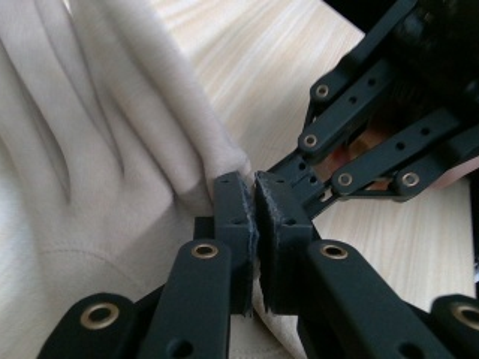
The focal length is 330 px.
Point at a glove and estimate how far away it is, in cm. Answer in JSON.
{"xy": [84, 90], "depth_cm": 12.2}
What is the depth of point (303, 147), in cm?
13.6
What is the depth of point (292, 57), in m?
0.251
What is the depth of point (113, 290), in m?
0.092
